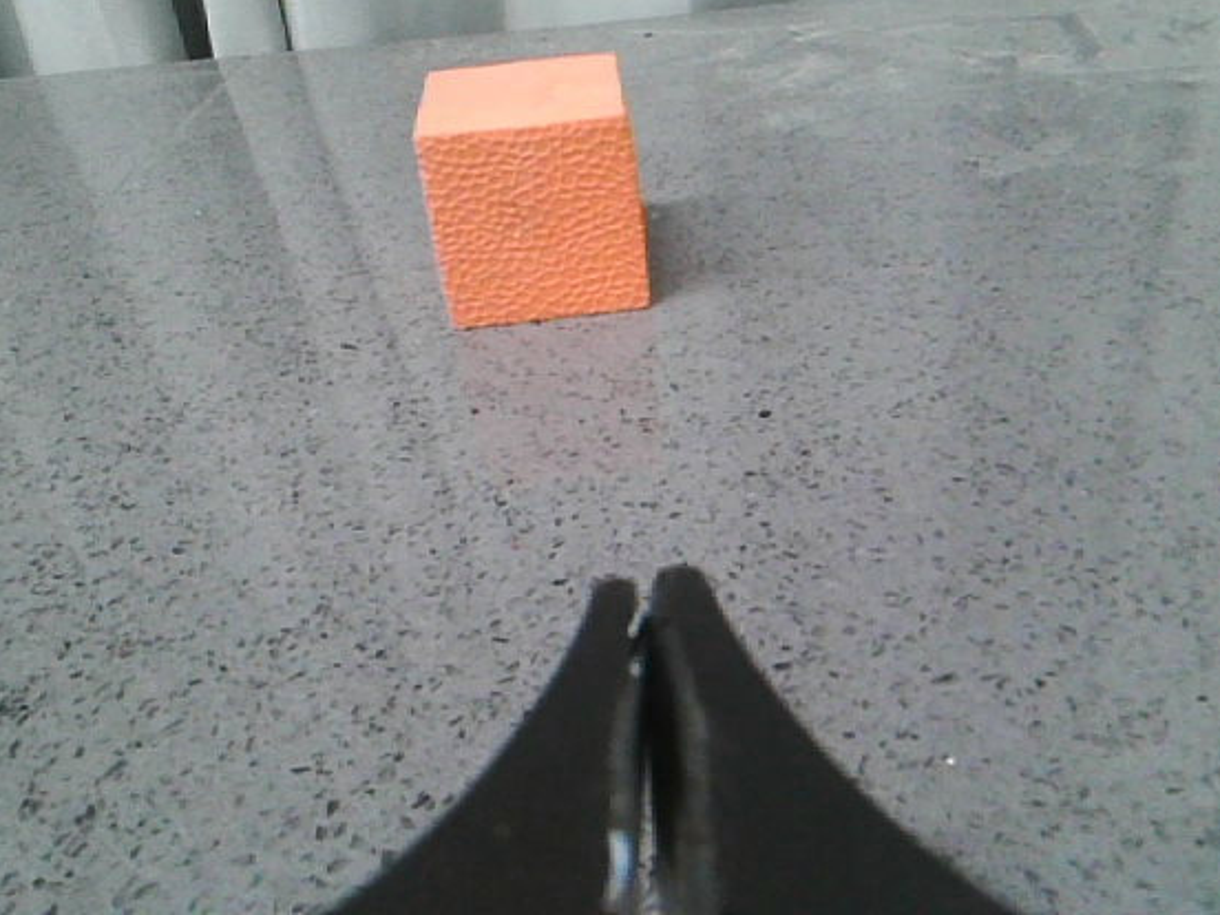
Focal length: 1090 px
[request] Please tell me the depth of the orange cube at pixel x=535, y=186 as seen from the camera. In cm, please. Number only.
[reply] 29.9
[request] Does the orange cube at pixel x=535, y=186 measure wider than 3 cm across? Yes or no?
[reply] yes
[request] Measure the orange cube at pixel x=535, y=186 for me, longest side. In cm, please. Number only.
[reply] 8.3
